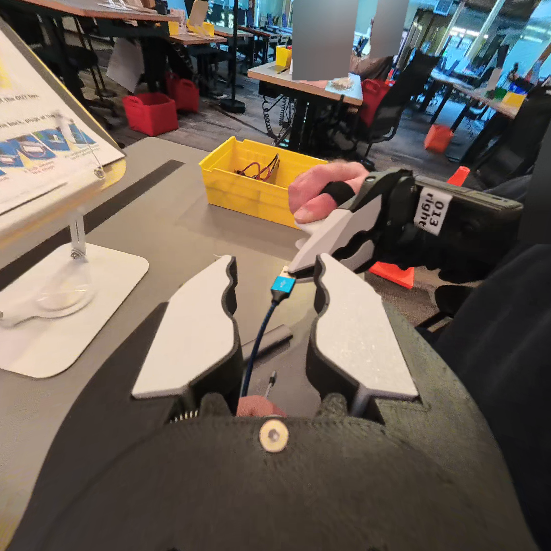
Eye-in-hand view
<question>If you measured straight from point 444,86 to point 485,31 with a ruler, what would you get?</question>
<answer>About 33.7 in.</answer>
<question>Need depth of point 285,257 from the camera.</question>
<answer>About 20.1 in.</answer>
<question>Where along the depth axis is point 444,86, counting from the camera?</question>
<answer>About 195.1 in.</answer>
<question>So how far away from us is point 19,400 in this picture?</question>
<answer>About 10.8 in.</answer>
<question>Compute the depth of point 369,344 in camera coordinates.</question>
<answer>About 2.9 in.</answer>
